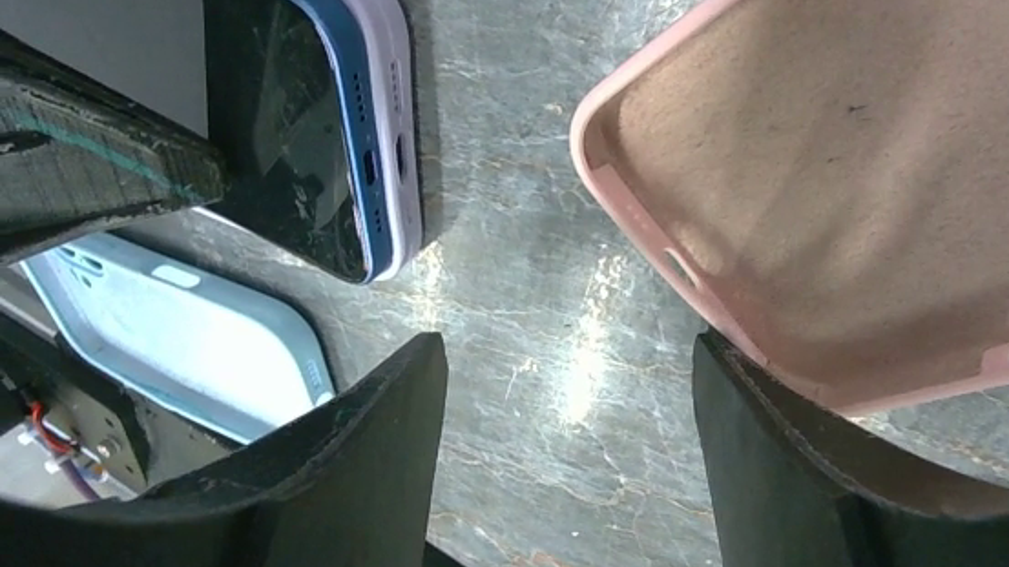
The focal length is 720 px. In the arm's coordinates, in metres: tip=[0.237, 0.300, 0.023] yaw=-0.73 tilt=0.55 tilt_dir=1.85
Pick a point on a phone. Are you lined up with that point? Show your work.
Phone: pixel (305, 39)
Where the gripper would land: (602, 309)
Error right in the picture ≈ -0.052 m
Error up in the picture ≈ 0.060 m
Picture right, in the arm's axes = (cos(yaw), sin(yaw)) = (cos(-0.73), sin(-0.73)) = (0.745, -0.667)
Picture up, in the arm's axes = (-sin(yaw), cos(yaw)) = (0.667, 0.745)
Move = error right * picture right + error up * picture up = -0.052 * (0.745, -0.667) + 0.060 * (0.667, 0.745) = (0.001, 0.079) m
Target = tip + move = (0.237, 0.300) + (0.001, 0.079) = (0.238, 0.379) m
Length of the move = sqrt(0.001^2 + 0.079^2) = 0.079 m
Lined up (within 0.02 m)? 0.079 >= 0.02, so no
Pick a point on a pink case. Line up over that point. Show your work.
Pink case: pixel (885, 157)
Where the gripper would land: (602, 309)
Error right in the picture ≈ 0.050 m
Error up in the picture ≈ 0.050 m
Picture right, in the arm's axes = (cos(yaw), sin(yaw)) = (cos(-0.73), sin(-0.73)) = (0.745, -0.667)
Picture up, in the arm's axes = (-sin(yaw), cos(yaw)) = (0.667, 0.745)
Move = error right * picture right + error up * picture up = 0.050 * (0.745, -0.667) + 0.050 * (0.667, 0.745) = (0.071, 0.004) m
Target = tip + move = (0.237, 0.300) + (0.071, 0.004) = (0.308, 0.304) m
Length of the move = sqrt(0.071^2 + 0.004^2) = 0.071 m
Lined up before the move (within 0.02 m)? 0.071 >= 0.02, so no
